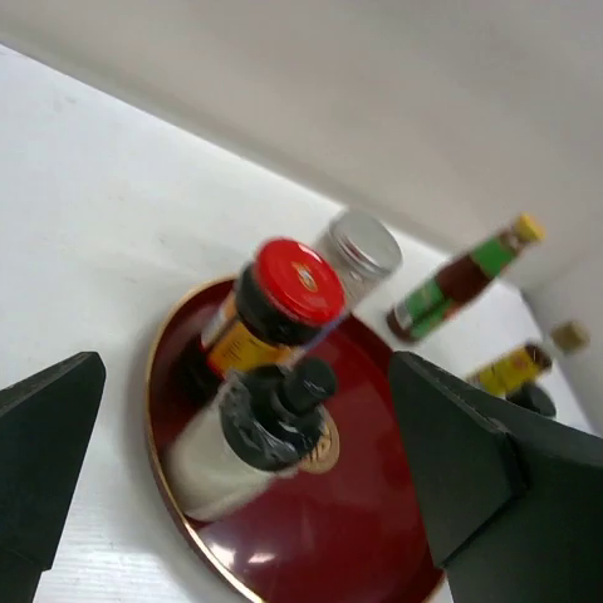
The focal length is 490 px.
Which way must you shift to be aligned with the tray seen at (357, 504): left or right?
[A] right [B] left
[A] right
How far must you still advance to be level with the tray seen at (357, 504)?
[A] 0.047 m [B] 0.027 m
[A] 0.047 m
